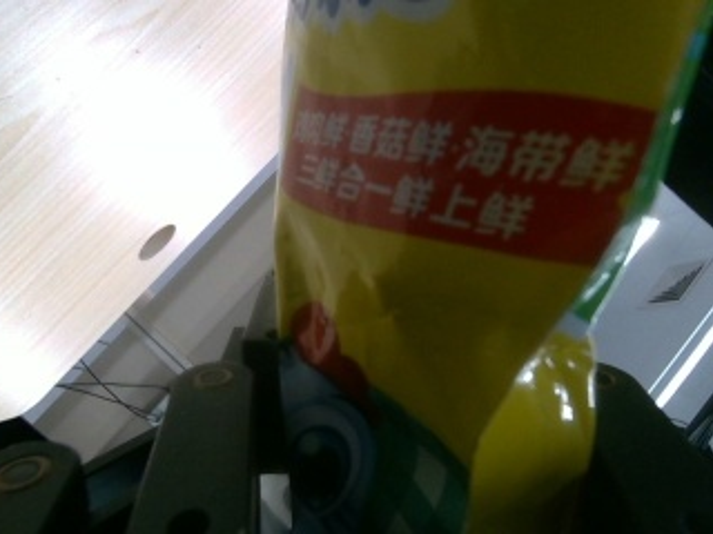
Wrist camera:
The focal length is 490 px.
Camera-to-spot at pixel 653,457 range (inches)? Reply in plain English. Answer: Roughly 2.3 in.
How far from the camera would you say the spot at pixel 573,403 is (inches)? Reply in plain English. Answer: 2.4 in.
Would you say the spot at pixel 174,154 sits under 28 in away from the camera? Answer yes or no. Answer: yes
